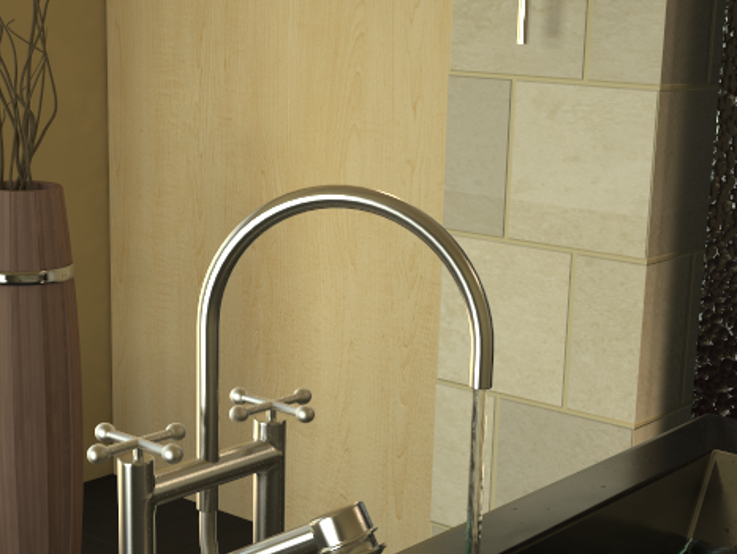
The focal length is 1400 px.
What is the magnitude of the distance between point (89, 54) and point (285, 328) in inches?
36.8

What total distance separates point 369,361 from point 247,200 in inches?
21.3

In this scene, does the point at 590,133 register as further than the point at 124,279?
No

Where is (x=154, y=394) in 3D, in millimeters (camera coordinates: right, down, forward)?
(-596, 330, 3925)

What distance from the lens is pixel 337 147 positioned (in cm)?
338

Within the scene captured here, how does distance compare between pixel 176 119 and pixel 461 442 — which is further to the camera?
pixel 176 119

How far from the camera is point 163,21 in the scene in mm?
3703

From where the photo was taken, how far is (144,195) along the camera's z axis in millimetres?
3842

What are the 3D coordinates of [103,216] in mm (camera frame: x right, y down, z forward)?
(-733, -167, 3937)

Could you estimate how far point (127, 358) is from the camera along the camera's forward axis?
3979 mm

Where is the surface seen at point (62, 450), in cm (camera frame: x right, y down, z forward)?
(-63, 36, 290)

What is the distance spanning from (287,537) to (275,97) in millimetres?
2452

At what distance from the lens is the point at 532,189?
265 cm

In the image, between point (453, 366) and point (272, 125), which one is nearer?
point (453, 366)

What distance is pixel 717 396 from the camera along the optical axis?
2471mm

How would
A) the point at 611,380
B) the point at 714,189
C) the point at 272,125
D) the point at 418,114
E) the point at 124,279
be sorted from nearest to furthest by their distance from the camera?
the point at 714,189 → the point at 611,380 → the point at 418,114 → the point at 272,125 → the point at 124,279

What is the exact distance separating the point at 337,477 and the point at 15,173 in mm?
1150

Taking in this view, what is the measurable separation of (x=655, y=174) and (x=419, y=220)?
1415 millimetres

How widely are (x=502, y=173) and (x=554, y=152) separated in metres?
0.12

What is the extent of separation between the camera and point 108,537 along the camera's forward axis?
3.60 meters

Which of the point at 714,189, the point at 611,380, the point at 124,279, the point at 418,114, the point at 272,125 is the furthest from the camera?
the point at 124,279

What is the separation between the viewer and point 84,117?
12.6ft

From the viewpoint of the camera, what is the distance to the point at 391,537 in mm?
3428
